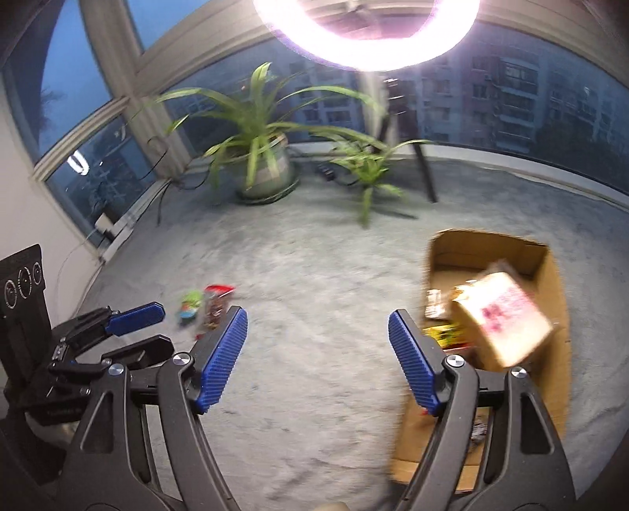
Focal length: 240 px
the surface at (x=316, y=414) camera depth (centimetres): 21
the tilted carton at (x=507, y=318) camera range (centimetres): 17
depth at the surface at (x=449, y=185) (centimetres): 38
depth order the surface at (x=263, y=204) vs the surface at (x=363, y=282) - farther: surface at (x=263, y=204)
est. distance the surface at (x=495, y=353) to the tilted carton at (x=507, y=318) (centimetres): 4
distance between the surface at (x=363, y=282) and the surface at (x=263, y=204) (centimetres): 27
the surface at (x=285, y=174) observed depth (centimetres): 46
